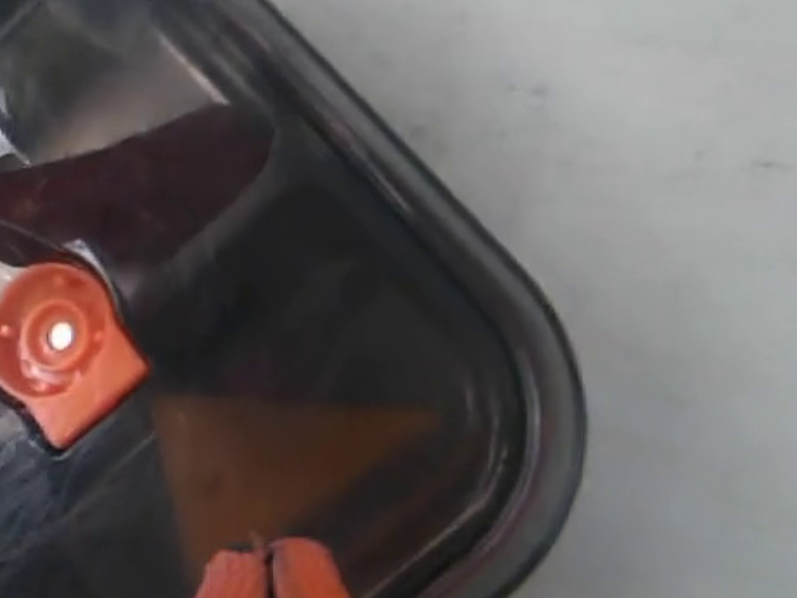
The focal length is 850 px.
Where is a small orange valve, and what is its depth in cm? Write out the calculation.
Pixel: (61, 353)
Edge pixels: (8, 283), (111, 407)
Size in pixels = sqrt((111 - 8)^2 + (407 - 283)^2) = 161 px
True size ≈ 3.5 cm
Depth = focal length * true size / size in pixels = 850 * 3.5 / 161 = 18.5 cm
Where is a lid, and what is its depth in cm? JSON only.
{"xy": [99, 303], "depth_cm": 17.8}
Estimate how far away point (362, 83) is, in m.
0.234
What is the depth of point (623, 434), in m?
0.211
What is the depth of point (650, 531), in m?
0.209
